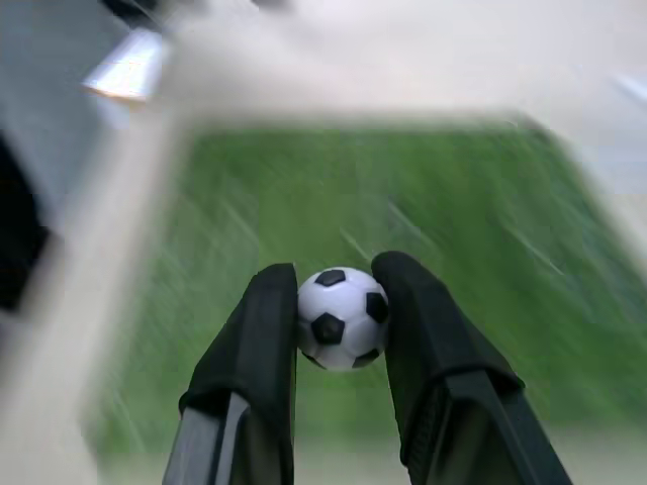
Range to the spot at pixel x=354, y=188? Answer: 218 millimeters
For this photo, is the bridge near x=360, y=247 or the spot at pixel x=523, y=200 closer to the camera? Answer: not in frame
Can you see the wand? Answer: no
